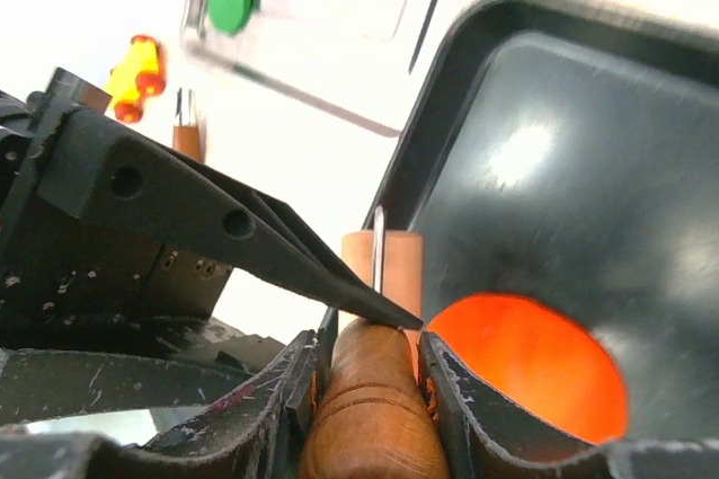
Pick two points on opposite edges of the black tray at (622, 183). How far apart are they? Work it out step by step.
Actual size ≈ 13.4 cm
Opposite edges: (606, 347), (686, 32)
Size in pixels = √((686 − 606)² + (347 − 32)²) = 325 px
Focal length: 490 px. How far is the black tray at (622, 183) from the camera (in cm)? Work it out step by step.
Depth = focal length × actual size ÷ size in pixels = 490 × 13.4 ÷ 325 = 20.2 cm
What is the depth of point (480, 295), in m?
0.270
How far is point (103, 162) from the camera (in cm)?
10.2
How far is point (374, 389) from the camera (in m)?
0.103
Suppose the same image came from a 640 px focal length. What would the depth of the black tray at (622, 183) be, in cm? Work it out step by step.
Depth = focal length × actual size ÷ size in pixels = 640 × 13.4 ÷ 325 = 26.4 cm
